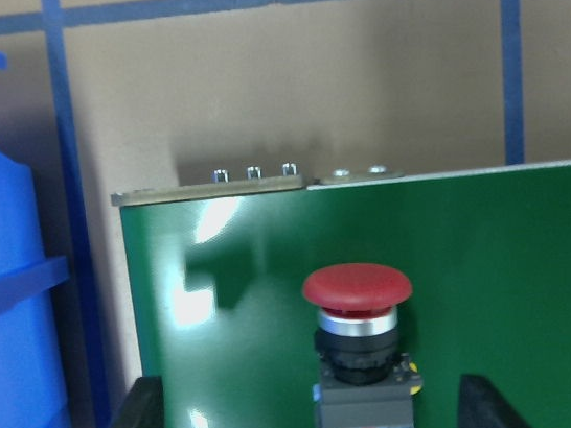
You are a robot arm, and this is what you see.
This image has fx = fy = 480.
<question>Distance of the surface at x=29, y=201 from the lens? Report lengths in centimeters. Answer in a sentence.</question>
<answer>The surface at x=29, y=201 sits about 25.9cm away.</answer>
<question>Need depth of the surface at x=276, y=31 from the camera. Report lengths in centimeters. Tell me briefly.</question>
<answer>25.7cm.</answer>
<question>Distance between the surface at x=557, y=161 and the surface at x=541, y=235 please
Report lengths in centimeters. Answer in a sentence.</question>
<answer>That's roughly 8.7cm.</answer>
